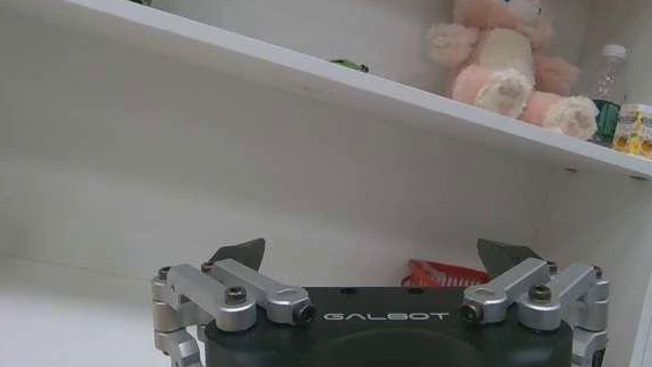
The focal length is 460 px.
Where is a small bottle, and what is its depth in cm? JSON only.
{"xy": [607, 93], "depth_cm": 69.1}
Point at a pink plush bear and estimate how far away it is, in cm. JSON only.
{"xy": [499, 35], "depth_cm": 66.4}
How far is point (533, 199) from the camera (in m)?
0.826
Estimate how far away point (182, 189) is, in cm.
68.5
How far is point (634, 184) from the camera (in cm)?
65.5
